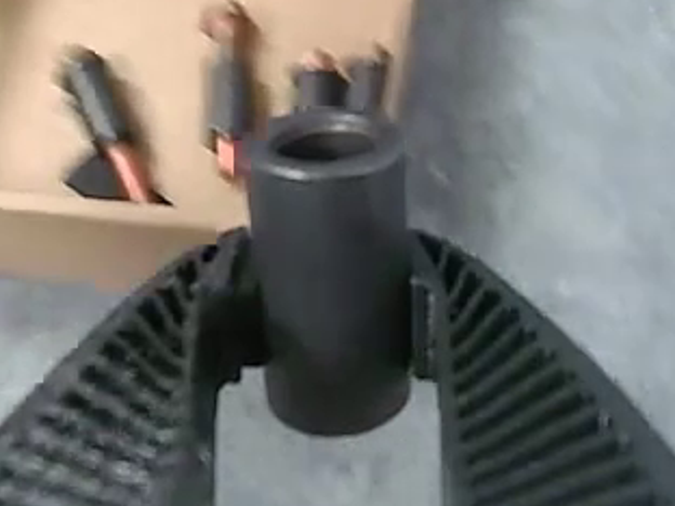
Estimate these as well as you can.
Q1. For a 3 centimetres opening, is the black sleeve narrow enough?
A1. yes

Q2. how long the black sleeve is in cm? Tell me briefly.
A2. close to 4.4 centimetres

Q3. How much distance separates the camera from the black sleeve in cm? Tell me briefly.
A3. About 12.0 centimetres from the camera.

